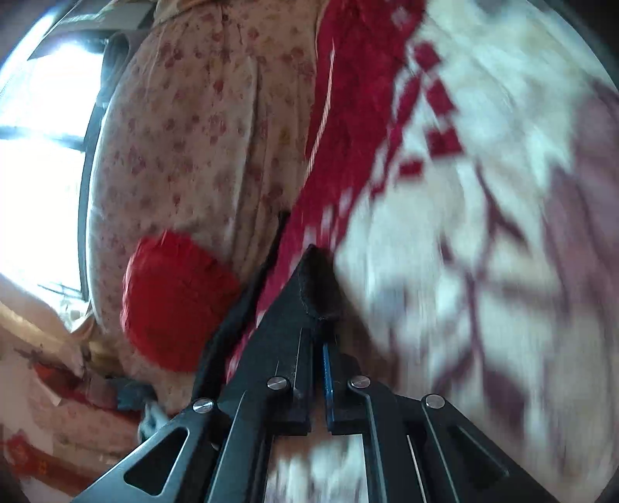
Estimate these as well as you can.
**Question:** Point to the woven patterned blanket, then give the depth in inches. (Use "unknown" if it's out of view.)
**Answer:** (x=445, y=174), 4.3 inches

